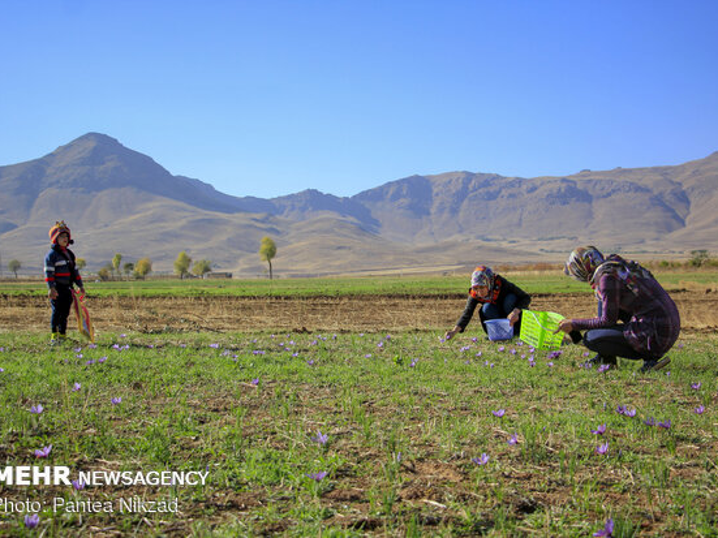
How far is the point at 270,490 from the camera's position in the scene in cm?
398

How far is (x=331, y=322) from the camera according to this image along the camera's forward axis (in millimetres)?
18284

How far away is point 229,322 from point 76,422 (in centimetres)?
1337

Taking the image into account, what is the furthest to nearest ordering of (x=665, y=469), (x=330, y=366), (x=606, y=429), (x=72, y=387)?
1. (x=330, y=366)
2. (x=72, y=387)
3. (x=606, y=429)
4. (x=665, y=469)

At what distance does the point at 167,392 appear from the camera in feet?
21.6

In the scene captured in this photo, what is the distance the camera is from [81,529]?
11.4 ft

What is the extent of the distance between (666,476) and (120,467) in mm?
4136

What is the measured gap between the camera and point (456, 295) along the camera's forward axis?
31.7 m

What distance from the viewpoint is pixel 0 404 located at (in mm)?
5797

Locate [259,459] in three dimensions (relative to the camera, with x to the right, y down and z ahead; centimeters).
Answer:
(-79, 153, 448)

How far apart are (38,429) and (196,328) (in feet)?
36.1

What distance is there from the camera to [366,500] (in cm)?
387

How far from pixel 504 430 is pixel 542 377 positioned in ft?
8.04

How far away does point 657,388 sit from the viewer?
665 cm

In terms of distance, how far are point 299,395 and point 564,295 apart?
84.8 ft

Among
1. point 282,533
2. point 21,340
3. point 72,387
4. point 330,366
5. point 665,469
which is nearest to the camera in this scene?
point 282,533

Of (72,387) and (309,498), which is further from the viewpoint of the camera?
(72,387)

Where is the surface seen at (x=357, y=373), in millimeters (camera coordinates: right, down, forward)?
(-16, 1443, 7673)

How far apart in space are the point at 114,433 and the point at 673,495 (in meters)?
4.56

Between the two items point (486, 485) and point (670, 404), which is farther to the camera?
point (670, 404)

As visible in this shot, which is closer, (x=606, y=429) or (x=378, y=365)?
(x=606, y=429)

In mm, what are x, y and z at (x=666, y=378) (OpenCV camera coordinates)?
(3994, 1423, 7136)

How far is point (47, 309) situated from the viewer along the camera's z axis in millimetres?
22996
